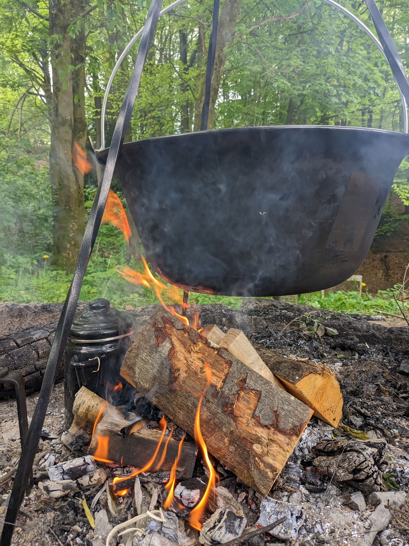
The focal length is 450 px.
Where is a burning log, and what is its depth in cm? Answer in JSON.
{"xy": [227, 400], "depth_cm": 61.4}
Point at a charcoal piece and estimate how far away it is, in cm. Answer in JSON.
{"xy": [352, 462], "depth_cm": 61.5}
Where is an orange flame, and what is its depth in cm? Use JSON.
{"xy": [211, 472], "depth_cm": 60.5}
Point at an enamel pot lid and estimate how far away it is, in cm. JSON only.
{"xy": [101, 323], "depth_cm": 74.5}
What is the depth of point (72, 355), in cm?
72.9
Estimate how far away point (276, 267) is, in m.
0.587
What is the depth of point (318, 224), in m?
0.559
